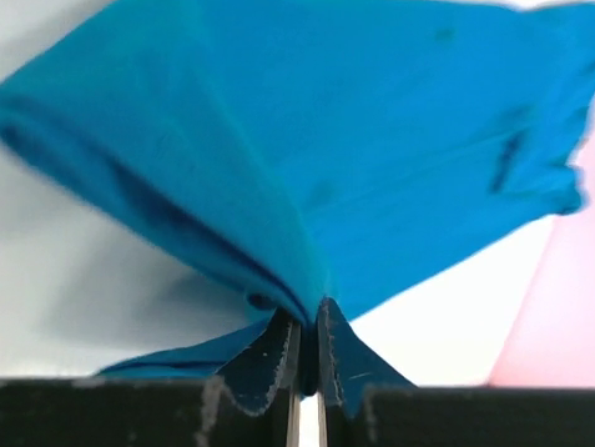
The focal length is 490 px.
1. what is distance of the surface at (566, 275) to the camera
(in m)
~0.632 meters
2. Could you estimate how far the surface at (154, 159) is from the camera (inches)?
~7.9 inches
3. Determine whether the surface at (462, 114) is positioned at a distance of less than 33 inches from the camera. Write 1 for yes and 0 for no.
1
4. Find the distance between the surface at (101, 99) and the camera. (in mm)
~185 millimeters
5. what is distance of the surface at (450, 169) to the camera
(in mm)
~381 millimeters
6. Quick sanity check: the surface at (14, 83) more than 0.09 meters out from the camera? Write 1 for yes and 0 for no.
1
